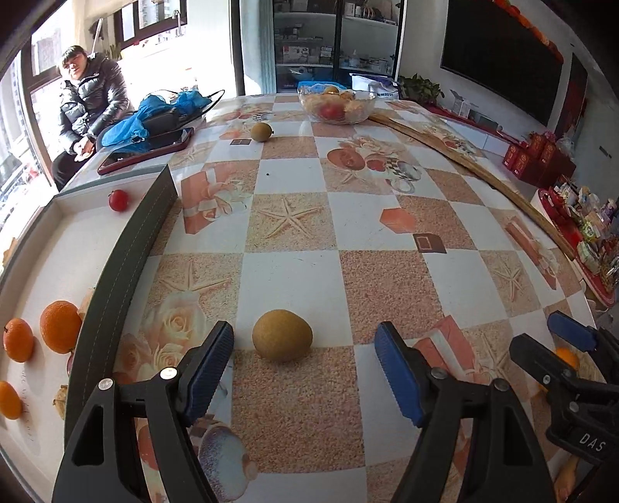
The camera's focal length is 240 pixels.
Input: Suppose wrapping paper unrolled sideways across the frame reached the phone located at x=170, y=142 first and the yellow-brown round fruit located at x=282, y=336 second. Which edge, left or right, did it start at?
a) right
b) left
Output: b
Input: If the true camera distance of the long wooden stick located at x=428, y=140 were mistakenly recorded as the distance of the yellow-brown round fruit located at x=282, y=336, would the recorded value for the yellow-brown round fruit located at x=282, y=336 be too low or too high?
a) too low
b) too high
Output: b
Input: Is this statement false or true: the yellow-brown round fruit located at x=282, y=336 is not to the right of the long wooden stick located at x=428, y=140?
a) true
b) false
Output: a
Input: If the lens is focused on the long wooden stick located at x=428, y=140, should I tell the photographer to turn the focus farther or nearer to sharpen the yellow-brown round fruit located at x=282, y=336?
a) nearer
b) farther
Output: a
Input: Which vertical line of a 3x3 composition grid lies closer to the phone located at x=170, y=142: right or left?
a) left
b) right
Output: a
